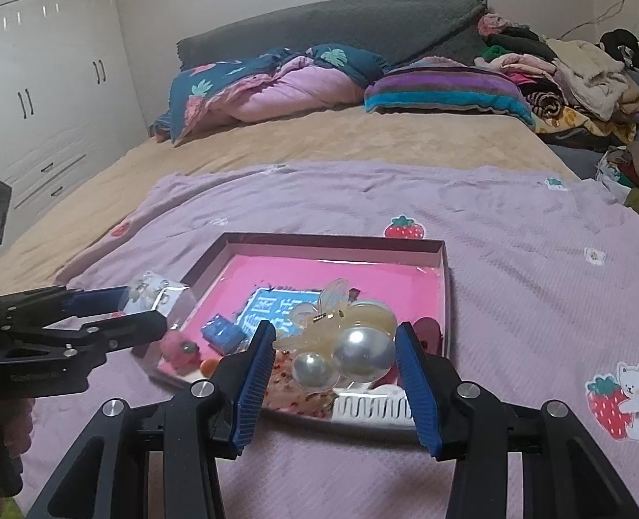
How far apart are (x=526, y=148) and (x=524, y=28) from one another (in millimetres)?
1330

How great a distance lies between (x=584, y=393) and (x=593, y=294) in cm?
13.9

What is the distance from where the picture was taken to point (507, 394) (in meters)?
0.215

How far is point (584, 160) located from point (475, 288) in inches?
54.25

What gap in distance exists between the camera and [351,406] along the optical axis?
0.211m

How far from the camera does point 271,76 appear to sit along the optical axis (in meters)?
1.179

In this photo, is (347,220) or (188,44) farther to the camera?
(188,44)

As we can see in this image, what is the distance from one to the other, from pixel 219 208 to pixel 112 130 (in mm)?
2446

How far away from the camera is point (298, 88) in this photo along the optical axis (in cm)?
115.6

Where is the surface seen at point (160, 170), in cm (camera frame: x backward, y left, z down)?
(-100.2, 58.1, -31.7)

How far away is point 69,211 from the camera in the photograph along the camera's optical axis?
910mm

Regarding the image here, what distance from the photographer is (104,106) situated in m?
1.966

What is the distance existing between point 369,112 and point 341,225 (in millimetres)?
788

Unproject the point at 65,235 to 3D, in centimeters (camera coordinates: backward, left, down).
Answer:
(-72.8, 78.5, -6.9)

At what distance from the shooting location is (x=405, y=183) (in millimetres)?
543

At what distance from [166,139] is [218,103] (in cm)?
49.1

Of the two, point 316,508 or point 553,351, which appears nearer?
point 316,508

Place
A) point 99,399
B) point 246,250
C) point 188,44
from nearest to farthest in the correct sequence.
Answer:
point 99,399 → point 246,250 → point 188,44

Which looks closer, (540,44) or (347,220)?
(347,220)

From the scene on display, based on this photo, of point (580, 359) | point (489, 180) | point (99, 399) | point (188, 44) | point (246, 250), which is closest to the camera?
point (580, 359)

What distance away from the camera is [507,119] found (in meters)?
0.847

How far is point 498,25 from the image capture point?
1.184 meters

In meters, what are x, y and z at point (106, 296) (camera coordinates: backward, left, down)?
(-0.199, 0.164, 0.029)
